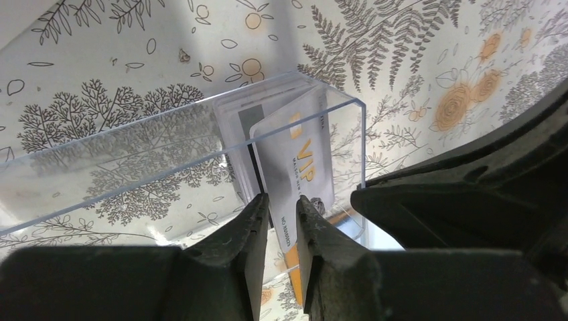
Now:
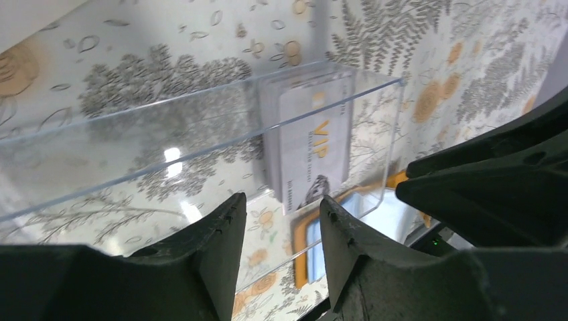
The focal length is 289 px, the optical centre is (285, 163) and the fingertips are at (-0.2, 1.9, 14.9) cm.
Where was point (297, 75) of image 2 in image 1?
[257, 93]
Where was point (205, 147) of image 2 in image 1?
[164, 171]
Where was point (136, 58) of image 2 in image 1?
[70, 95]
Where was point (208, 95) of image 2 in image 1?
[157, 122]
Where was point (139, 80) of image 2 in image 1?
[78, 115]
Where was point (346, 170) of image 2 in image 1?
[333, 190]
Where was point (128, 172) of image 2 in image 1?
[84, 200]
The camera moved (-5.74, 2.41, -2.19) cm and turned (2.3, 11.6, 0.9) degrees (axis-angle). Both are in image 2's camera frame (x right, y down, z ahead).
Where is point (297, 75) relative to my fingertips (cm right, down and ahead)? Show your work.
Same point in image 1: (257, 93)
Lens distortion: small
Corrected for the turn = (257, 93) rotated by (-2.3, -11.6, -0.9) degrees = (195, 103)
Parallax in x = 195 − 297 = -102 px
Pixels from centre = 195 − 285 = -90 px
Depth = (focal length × move right − pixels from centre × move ahead) ÷ parallax = (289 × (-5.74) − (-90) × (-2.19)) ÷ (-102) = (-1658.86 − 197.1) ÷ (-102) = -1855.96 ÷ (-102) = 18.2 cm
Right of the camera = (x − centre x) × depth ÷ focal length = (297 − 285) × 18.2 ÷ 289 = 0.8 cm
Down from the camera = (y − centre y) × depth ÷ focal length = (75 − 163) × 18.2 ÷ 289 = -5.5 cm
Offset = (right, down, depth) − fingertips = (0.8, -5.5, 18.2) − (-0.2, 1.9, 14.9) = (1.0, -7.4, 3.3) cm
Between the fingers? no
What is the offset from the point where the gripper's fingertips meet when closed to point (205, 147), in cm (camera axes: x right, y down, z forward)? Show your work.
Same point in image 1: (164, 171)
Lens distortion: small
Corrected for the turn = (164, 171) rotated by (-2.3, -11.6, -0.9) degrees = (88, 187)
Parallax in x = 88 − 205 = -117 px
Pixels from centre = 88 − 285 = -197 px
Depth = (focal length × move right − pixels from centre × move ahead) ÷ parallax = (289 × (-5.74) − (-197) × (-2.19)) ÷ (-117) = (-1658.86 − 431.43) ÷ (-117) = -2090.29 ÷ (-117) = 17.9 cm
Right of the camera = (x − centre x) × depth ÷ focal length = (205 − 285) × 17.9 ÷ 289 = -5.0 cm
Down from the camera = (y − centre y) × depth ÷ focal length = (147 − 163) × 17.9 ÷ 289 = -1.0 cm
Offset = (right, down, depth) − fingertips = (-5.0, -1.0, 17.9) − (-0.2, 1.9, 14.9) = (-4.8, -2.9, 3.0) cm
Between the fingers? no
